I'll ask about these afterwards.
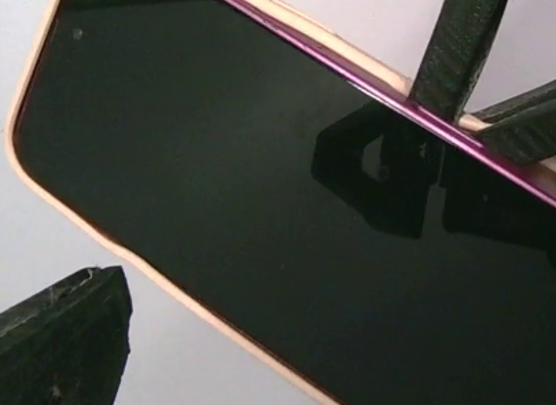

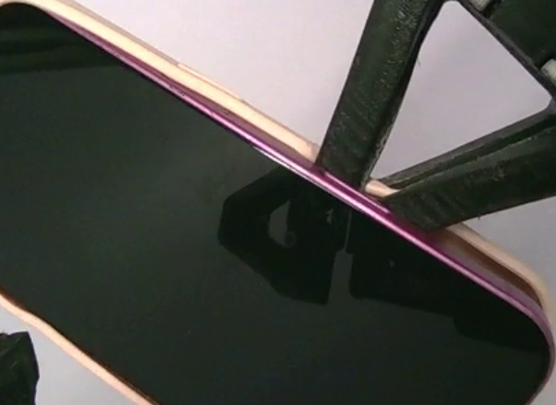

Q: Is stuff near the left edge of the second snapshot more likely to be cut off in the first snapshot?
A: no
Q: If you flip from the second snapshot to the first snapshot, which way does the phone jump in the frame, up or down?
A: up
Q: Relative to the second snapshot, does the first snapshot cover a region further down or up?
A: down
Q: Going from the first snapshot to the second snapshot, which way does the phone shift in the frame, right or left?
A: left
